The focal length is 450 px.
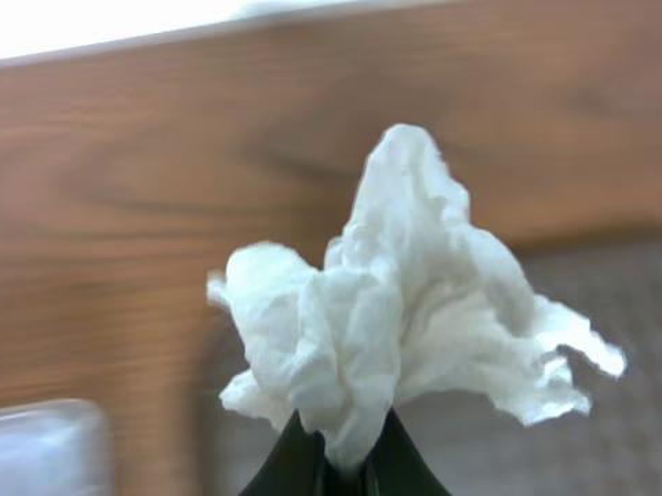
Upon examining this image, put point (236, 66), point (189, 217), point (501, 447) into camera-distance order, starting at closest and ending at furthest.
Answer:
1. point (501, 447)
2. point (189, 217)
3. point (236, 66)

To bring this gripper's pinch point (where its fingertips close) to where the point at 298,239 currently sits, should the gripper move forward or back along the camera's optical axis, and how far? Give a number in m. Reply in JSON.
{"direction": "forward", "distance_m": 0.169}

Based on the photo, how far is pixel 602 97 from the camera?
27.8 centimetres

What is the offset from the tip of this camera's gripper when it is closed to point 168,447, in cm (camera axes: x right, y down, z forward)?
(-8.6, 7.1, 14.1)

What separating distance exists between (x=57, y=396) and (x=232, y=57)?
0.762 feet

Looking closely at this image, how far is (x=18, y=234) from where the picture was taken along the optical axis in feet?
0.899

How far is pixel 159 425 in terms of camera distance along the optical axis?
239 millimetres

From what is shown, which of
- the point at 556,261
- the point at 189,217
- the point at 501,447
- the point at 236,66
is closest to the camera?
the point at 501,447

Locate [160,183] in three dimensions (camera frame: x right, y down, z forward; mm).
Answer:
(-105, -40, 278)

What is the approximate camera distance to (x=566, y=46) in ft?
0.949

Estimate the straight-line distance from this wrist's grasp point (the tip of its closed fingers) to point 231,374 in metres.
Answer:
0.160

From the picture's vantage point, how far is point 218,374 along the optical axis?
9.56 inches

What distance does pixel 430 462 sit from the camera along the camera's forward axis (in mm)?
225

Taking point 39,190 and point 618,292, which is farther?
point 39,190

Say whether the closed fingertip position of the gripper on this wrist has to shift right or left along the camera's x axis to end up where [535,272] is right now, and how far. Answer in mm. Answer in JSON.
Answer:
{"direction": "right", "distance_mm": 113}

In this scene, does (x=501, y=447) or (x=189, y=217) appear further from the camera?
(x=189, y=217)

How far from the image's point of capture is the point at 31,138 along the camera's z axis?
292 millimetres

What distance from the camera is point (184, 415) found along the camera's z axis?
0.240m

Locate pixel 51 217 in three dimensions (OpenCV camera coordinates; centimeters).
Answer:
(-17.2, -1.9, 27.6)

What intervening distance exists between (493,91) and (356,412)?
265 mm

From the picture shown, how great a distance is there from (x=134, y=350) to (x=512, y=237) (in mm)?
223

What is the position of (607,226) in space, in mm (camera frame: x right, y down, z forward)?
(159, -12, 253)

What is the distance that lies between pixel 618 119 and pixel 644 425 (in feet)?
0.586

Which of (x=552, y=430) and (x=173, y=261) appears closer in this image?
(x=552, y=430)

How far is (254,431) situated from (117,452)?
0.072 meters

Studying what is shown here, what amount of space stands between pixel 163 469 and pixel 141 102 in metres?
0.223

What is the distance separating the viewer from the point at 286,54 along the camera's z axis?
299mm
